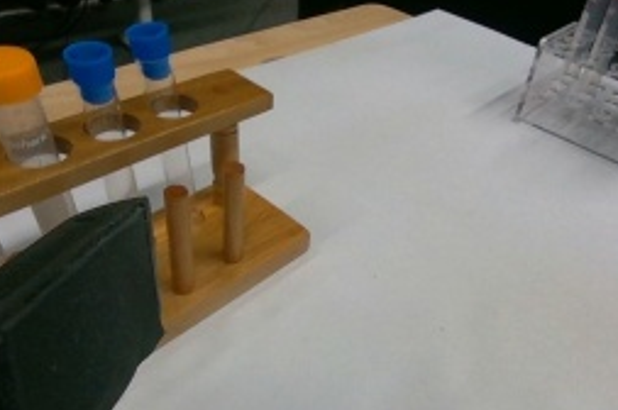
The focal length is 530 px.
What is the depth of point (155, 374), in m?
0.229
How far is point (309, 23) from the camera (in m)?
0.630
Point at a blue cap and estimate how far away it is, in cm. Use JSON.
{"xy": [86, 54], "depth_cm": 19.8}
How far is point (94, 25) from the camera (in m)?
1.912
